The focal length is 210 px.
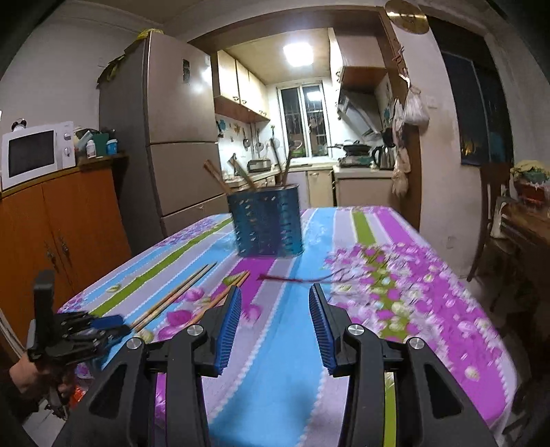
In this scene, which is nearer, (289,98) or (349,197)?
(349,197)

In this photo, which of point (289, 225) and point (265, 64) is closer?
point (289, 225)

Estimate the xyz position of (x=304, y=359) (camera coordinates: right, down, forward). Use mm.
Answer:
(31, 127, 188)

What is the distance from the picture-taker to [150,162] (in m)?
0.800

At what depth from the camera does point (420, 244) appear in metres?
0.377

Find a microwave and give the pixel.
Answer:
(34, 151)

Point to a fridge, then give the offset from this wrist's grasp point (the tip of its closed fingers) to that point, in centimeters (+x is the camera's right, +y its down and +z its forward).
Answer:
[172, 138], offset (-50.2, -51.1, 75.2)

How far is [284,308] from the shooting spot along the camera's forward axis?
27.5 cm

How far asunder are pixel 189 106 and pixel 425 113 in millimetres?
1413

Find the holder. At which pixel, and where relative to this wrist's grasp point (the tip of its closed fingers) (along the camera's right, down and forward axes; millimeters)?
(266, 224), offset (-15, -56, 281)

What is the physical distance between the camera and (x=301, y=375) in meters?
0.169

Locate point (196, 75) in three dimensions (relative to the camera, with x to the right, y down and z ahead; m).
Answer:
(-0.469, -0.961, 0.951)

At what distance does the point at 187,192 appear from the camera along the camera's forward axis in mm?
1019

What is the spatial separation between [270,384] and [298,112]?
367.9 cm

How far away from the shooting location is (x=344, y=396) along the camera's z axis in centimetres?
13.6

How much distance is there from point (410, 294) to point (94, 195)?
1153mm

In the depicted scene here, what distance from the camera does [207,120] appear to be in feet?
3.682

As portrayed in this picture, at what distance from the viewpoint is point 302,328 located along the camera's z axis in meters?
0.233

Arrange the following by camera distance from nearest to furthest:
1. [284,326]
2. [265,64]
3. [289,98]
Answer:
[284,326], [265,64], [289,98]

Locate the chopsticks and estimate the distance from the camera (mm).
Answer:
(175, 292), 338 mm

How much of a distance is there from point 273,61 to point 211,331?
303.8cm
